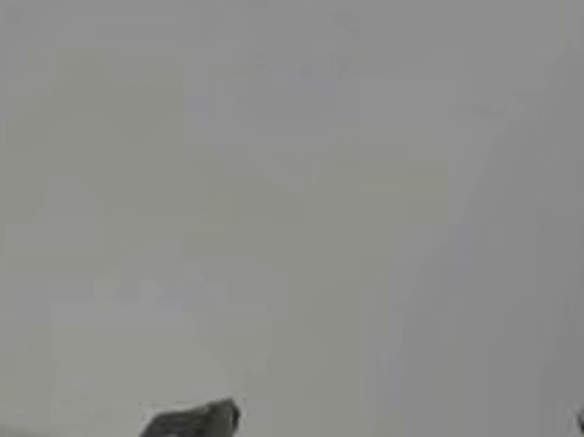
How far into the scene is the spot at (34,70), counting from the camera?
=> 57.9 centimetres.
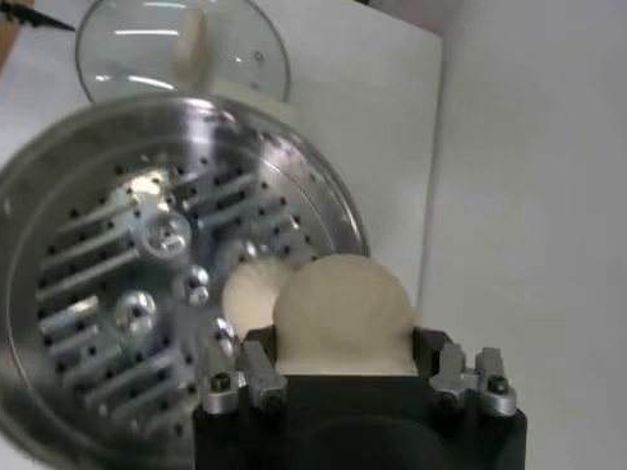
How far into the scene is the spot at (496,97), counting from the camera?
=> 55.5 centimetres.
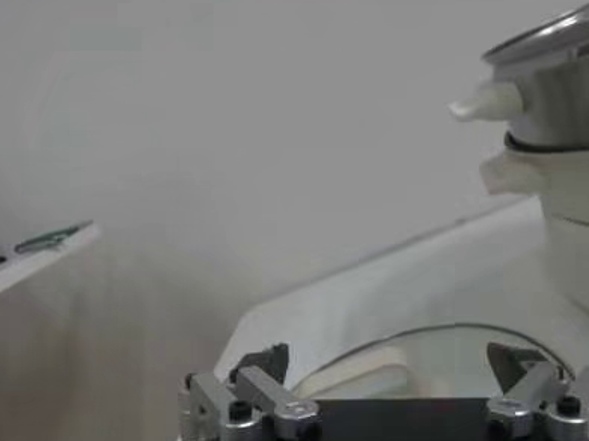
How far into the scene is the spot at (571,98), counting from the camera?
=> 28.2 centimetres.
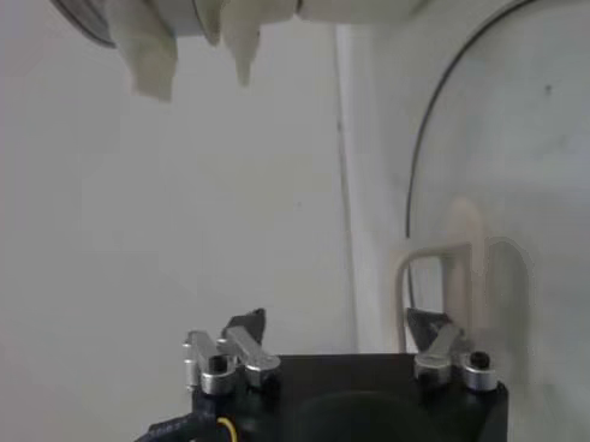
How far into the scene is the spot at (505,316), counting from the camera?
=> 22.1 centimetres.
